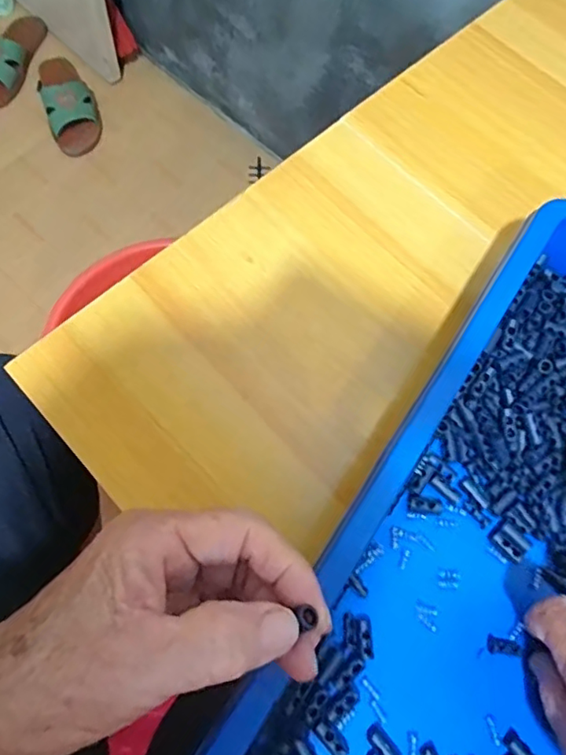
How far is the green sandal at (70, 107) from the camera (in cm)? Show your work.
Edge pixels: (55, 57), (85, 155)
Actual size: about 18.6 cm
Apparent size = sqrt((85 - 55)^2 + (155 - 57)^2) = 102 px
Focal length: about 560 px
Distance = focal length * actual size / apparent size = 560 * 18.6 / 102 = 102.1 cm
